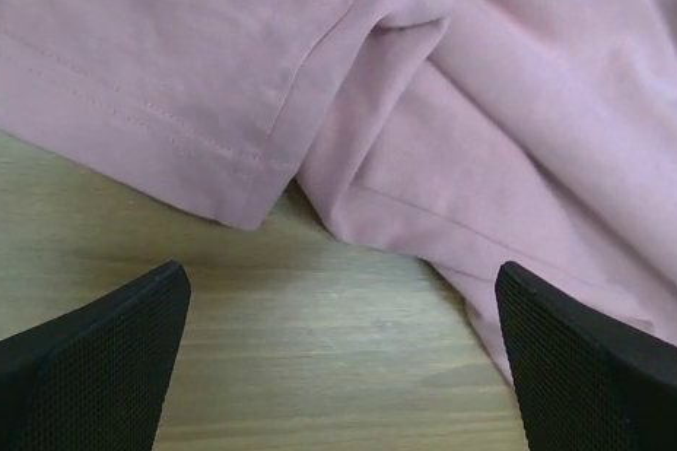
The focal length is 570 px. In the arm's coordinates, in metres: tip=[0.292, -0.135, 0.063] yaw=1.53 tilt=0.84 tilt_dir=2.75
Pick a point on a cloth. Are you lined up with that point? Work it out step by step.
Cloth: pixel (483, 50)
Spot straight below the gripper: (289, 244)
Offset right in the picture ≈ 0.071 m
Offset up in the picture ≈ 0.069 m
Picture right, in the arm's axes = (cos(yaw), sin(yaw)) = (cos(1.53), sin(1.53)) = (0.041, 0.999)
Picture up, in the arm's axes = (-sin(yaw), cos(yaw)) = (-0.999, 0.041)
Move = offset right × picture right + offset up × picture up = 0.071 × (0.041, 0.999) + 0.069 × (-0.999, 0.041) = (-0.066, 0.074) m
Goal = tip + move = (0.292, -0.135) + (-0.066, 0.074) = (0.226, -0.061) m
Length of the move = √((-0.066)² + 0.074²) = 0.099 m
Lined up (within 0.02 m)? 0.099 ≥ 0.02, so no
